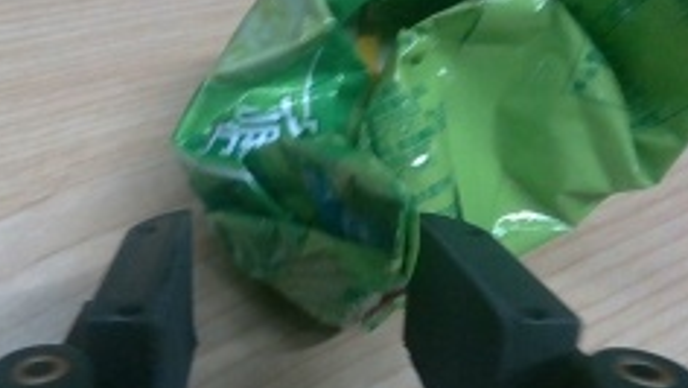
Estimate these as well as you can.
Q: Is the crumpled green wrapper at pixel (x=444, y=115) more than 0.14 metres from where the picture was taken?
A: no
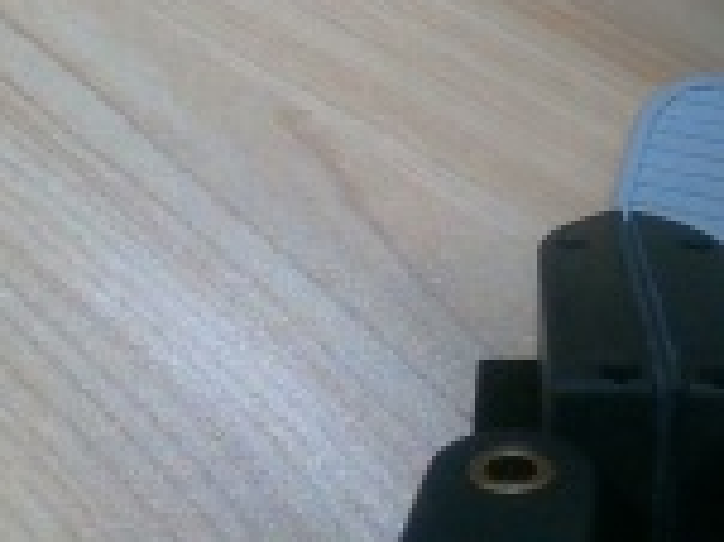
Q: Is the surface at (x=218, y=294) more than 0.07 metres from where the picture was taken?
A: yes
